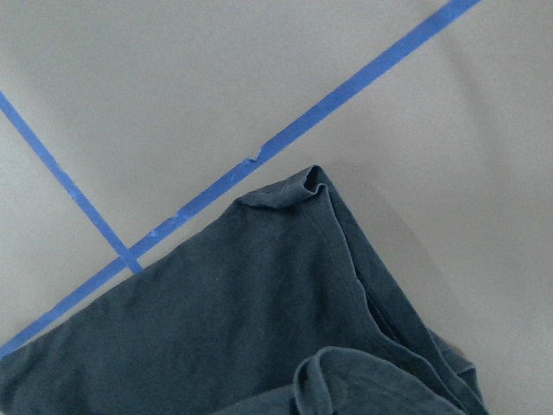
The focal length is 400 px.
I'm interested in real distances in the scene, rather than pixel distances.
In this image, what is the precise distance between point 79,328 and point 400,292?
0.249 meters

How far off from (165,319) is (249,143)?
0.143 m

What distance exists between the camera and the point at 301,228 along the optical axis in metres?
0.258

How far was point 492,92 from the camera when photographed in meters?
0.224

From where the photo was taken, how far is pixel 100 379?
0.319 meters

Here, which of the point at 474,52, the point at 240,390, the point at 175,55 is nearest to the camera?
the point at 474,52

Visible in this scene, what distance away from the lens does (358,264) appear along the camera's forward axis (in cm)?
25.5

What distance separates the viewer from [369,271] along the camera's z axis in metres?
0.256

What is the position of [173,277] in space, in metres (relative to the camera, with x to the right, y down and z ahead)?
(-0.075, 0.052, 0.289)

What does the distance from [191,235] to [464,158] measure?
0.611ft

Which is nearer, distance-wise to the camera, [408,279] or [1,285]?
[408,279]

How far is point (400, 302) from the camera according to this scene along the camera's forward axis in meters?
0.256

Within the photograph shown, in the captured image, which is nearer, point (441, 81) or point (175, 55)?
point (441, 81)

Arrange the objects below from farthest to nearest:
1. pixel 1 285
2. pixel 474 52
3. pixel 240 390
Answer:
1. pixel 1 285
2. pixel 240 390
3. pixel 474 52

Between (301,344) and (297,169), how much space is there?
120mm

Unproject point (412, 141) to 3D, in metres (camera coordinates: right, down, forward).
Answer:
(0.081, -0.039, 0.240)

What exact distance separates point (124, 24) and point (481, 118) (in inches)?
9.00

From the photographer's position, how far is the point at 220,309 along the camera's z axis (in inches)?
11.10

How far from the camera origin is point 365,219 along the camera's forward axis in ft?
0.844

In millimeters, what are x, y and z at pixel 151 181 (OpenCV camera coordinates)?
(-89, -17, 283)

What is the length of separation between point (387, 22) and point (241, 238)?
158mm

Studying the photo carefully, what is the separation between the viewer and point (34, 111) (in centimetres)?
28.9

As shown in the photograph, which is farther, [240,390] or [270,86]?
[240,390]
